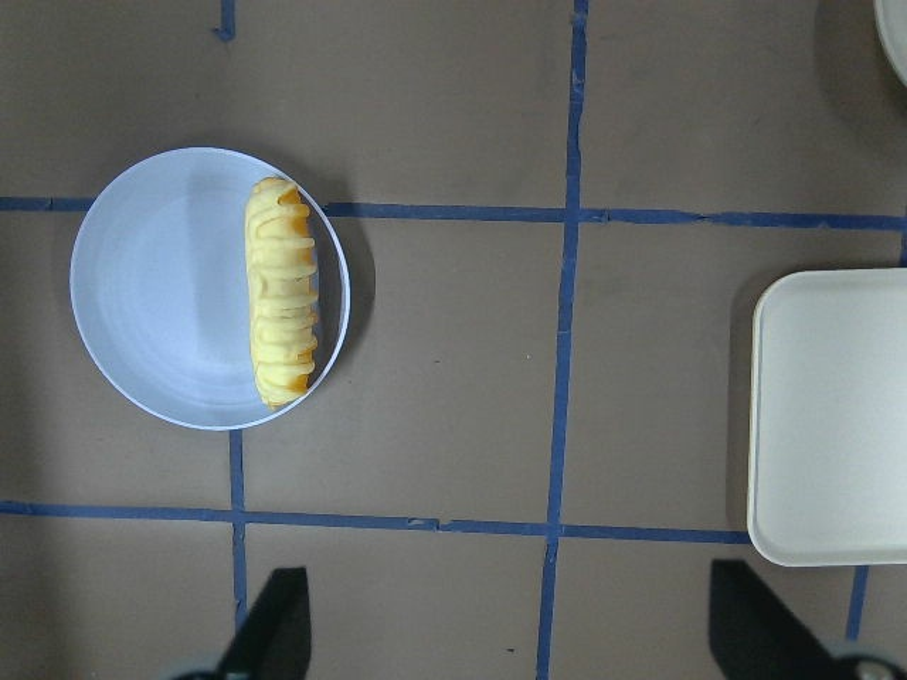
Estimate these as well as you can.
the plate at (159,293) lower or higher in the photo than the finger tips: Higher.
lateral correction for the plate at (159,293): Left.
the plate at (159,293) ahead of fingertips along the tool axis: 34cm.
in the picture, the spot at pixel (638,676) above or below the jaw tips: Below.
